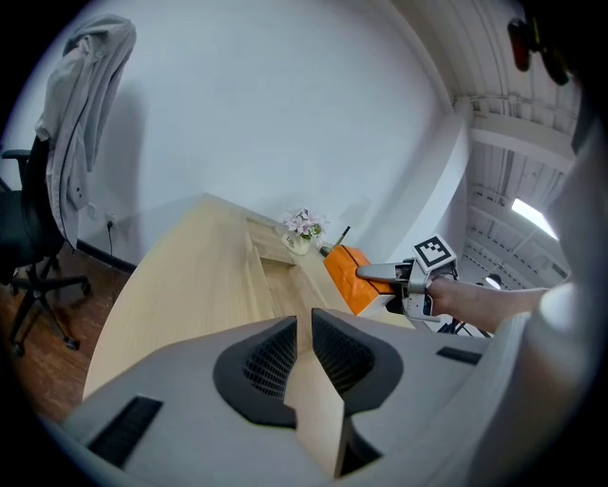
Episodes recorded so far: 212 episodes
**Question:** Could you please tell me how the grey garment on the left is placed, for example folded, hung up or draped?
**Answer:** Draped over the chair back

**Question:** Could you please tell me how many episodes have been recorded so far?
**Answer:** 212 episodes

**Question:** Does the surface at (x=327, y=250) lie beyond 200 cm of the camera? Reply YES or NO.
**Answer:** NO

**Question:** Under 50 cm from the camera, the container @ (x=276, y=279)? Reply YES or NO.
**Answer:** YES

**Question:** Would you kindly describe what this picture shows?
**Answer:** A fisheye view past a gripper's black fingers shows a light wooden table with a vase of pale flowers and an orange object held by another gripper, beside an office chair with a grey garment on it.

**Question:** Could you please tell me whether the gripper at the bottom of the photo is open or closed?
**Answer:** The gripper is slightly open, with a narrow gap between its black fingertips.

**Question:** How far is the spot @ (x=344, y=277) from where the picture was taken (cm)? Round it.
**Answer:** Approx. 29 cm

